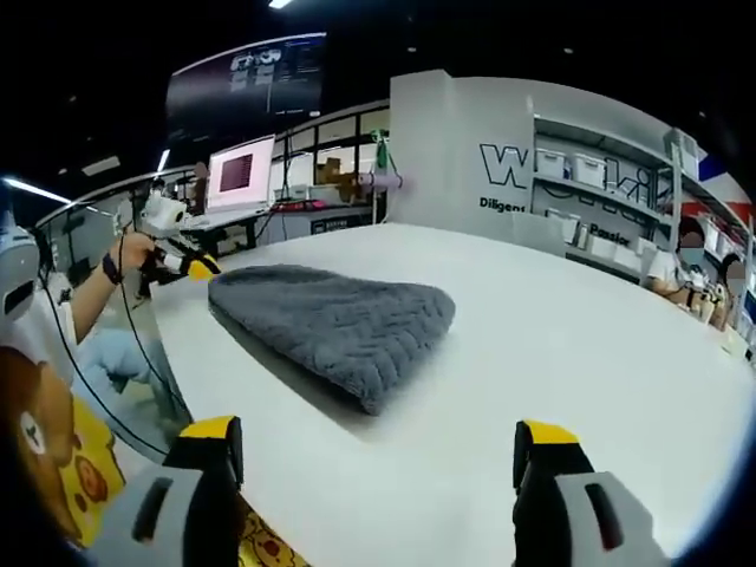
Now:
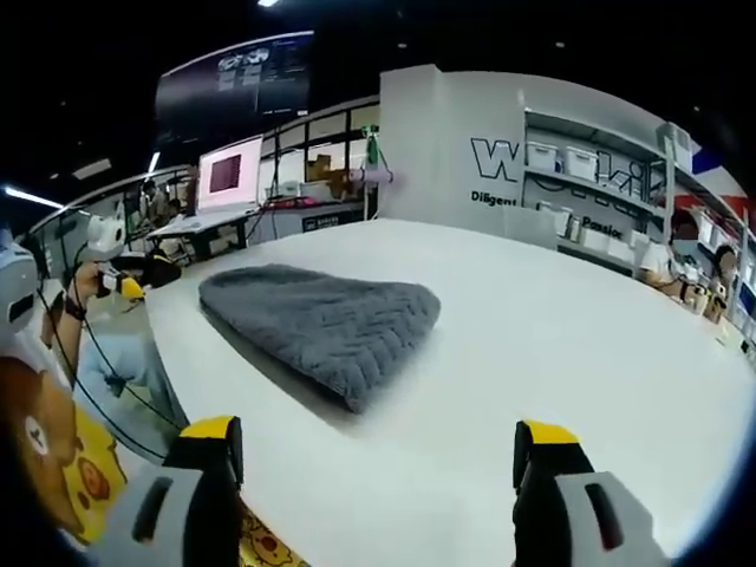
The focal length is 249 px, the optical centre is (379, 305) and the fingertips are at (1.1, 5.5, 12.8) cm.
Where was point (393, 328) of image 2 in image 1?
[409, 330]
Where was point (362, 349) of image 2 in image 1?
[378, 350]
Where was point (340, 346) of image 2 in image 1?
[356, 347]
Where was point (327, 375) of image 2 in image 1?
[343, 375]
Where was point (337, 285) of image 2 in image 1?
[349, 285]
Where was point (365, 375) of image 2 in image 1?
[382, 376]
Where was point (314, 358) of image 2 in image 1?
[329, 358]
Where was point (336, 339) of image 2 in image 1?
[350, 339]
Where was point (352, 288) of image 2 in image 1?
[365, 289]
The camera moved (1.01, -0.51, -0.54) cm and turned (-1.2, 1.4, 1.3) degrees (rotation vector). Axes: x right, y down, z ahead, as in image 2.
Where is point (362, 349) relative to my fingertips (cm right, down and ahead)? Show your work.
Same point in image 1: (378, 350)
Lens distortion: small
Without the rotation = (378, 350) rotated by (1.2, -1.4, -1.3) degrees = (373, 345)
Disparity in x = 373 - 362 = 11 px
Pixels from centre = 373 - 379 = -6 px
Depth = (focal length * move right - pixels from centre * move ahead) / disparity = (249 * 1.01 - (-6) * (-0.54)) / 11 = (251.49 - 3.24) / 11 = 248.25 / 11 = 22.6 cm
Right of the camera = (x - centre x) * depth / focal length = (362 - 379) * 22.6 / 249 = -1.5 cm
Down from the camera = (y - centre y) * depth / focal length = (349 - 305) * 22.6 / 249 = 4.0 cm
Offset = (right, down, depth) - fingertips = (-1.5, 4.0, 22.6) - (1.1, 5.5, 12.8) = (-2.6, -1.5, 9.8) cm
Between the fingers? no
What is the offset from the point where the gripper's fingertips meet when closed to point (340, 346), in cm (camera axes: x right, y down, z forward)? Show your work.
Same point in image 1: (356, 347)
Lens distortion: small
Without the rotation = (356, 347) rotated by (1.2, -1.4, -1.3) degrees = (351, 342)
Disparity in x = 351 - 340 = 11 px
Pixels from centre = 351 - 379 = -28 px
Depth = (focal length * move right - pixels from centre * move ahead) / disparity = (249 * 1.01 - (-28) * (-0.54)) / 11 = (251.49 - 15.12) / 11 = 236.37 / 11 = 21.5 cm
Right of the camera = (x - centre x) * depth / focal length = (340 - 379) * 21.5 / 249 = -3.4 cm
Down from the camera = (y - centre y) * depth / focal length = (346 - 305) * 21.5 / 249 = 3.5 cm
Offset = (right, down, depth) - fingertips = (-3.4, 3.5, 21.5) - (1.1, 5.5, 12.8) = (-4.5, -2.0, 8.7) cm
Between the fingers? no
